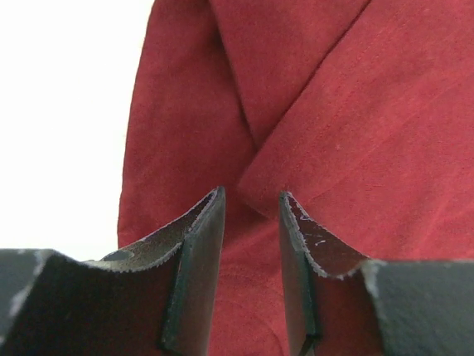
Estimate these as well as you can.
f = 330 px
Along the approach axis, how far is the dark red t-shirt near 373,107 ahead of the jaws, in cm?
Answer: Along the gripper's pointing direction, the dark red t-shirt near 373,107 lies ahead of the fingertips by 4.0 cm.
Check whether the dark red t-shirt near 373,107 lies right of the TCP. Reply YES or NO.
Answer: YES
